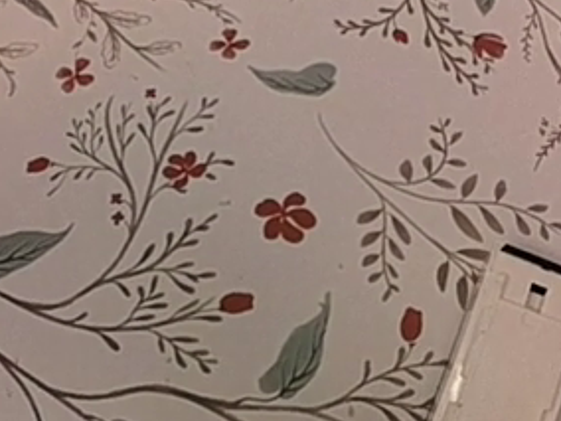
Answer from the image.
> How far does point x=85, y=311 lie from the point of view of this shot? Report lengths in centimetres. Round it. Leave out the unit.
19
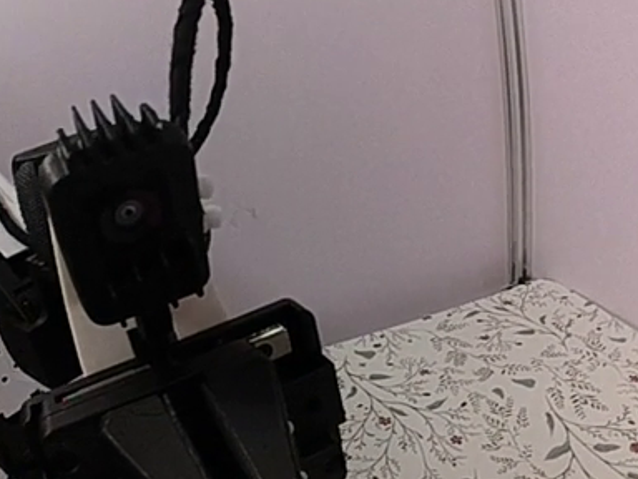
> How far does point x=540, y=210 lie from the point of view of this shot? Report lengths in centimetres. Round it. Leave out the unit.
88
